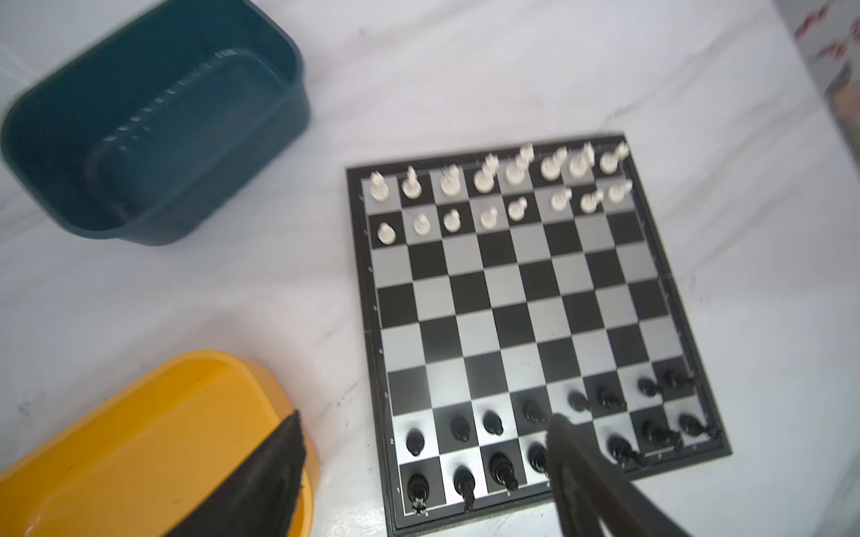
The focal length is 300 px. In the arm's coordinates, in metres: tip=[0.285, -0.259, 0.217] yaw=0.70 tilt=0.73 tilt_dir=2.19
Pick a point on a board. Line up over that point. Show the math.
Board: at (535, 310)
Spot straight below the gripper: (408, 380)
Error right in the image ~ 0.122 m
Error up in the image ~ 0.058 m
Image right, in the arm's axes = (cos(yaw), sin(yaw)) = (cos(0.70), sin(0.70)) = (0.765, 0.644)
Image up, in the arm's axes = (-sin(yaw), cos(yaw)) = (-0.644, 0.765)
Move = error right * image right + error up * image up = 0.122 * (0.765, 0.644) + 0.058 * (-0.644, 0.765) = (0.056, 0.123) m
Goal = tip + move = (0.285, -0.259) + (0.056, 0.123) = (0.341, -0.136) m
Distance to move = sqrt(0.056**2 + 0.123**2) = 0.135 m
Lined up to begin with (within 0.02 m)? 0.135 >= 0.02, so no
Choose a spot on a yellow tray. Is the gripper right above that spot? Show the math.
Yellow tray: at (121, 476)
Spot straight below the gripper: (408, 380)
Error right in the image ~ -0.244 m
Error up in the image ~ -0.071 m
Image right, in the arm's axes = (cos(yaw), sin(yaw)) = (cos(0.70), sin(0.70)) = (0.765, 0.644)
Image up, in the arm's axes = (-sin(yaw), cos(yaw)) = (-0.644, 0.765)
Move = error right * image right + error up * image up = -0.244 * (0.765, 0.644) + (-0.071) * (-0.644, 0.765) = (-0.141, -0.211) m
Goal = tip + move = (0.285, -0.259) + (-0.141, -0.211) = (0.144, -0.470) m
Distance to move = sqrt((-0.141)**2 + (-0.211)**2) = 0.254 m
Lined up (within 0.02 m)? 0.254 >= 0.02, so no
